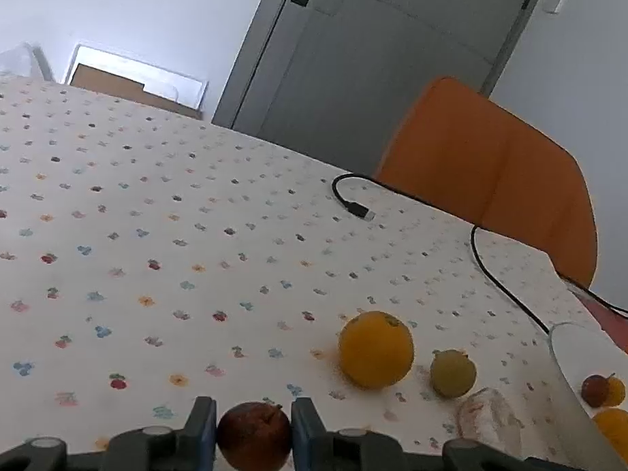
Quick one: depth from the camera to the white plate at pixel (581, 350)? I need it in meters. 0.347 m
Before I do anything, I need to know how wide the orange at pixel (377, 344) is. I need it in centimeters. 3.8 cm
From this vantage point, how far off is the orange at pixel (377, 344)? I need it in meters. 0.240 m
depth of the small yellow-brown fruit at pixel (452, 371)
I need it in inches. 10.4 in
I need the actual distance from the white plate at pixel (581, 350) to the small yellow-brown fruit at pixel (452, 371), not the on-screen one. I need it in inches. 6.8 in
